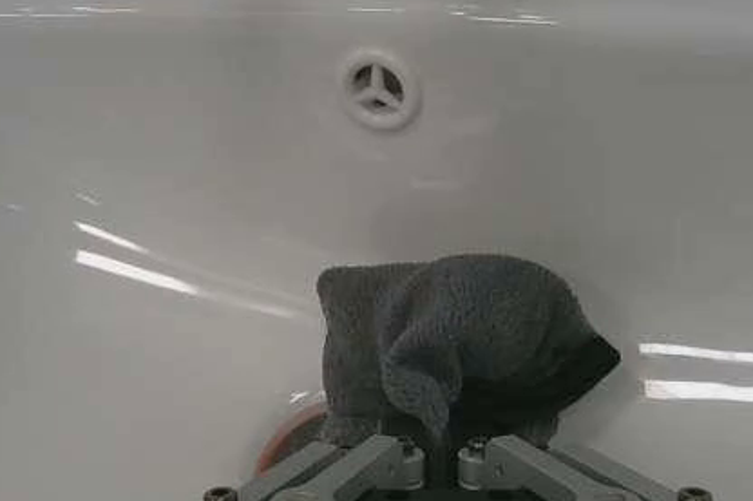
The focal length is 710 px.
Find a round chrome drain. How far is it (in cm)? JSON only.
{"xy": [379, 87], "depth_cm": 23.4}
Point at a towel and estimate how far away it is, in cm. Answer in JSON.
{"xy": [431, 369], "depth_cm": 18.2}
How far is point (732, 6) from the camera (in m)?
0.194
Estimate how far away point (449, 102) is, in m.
0.228
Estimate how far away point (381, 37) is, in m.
0.226
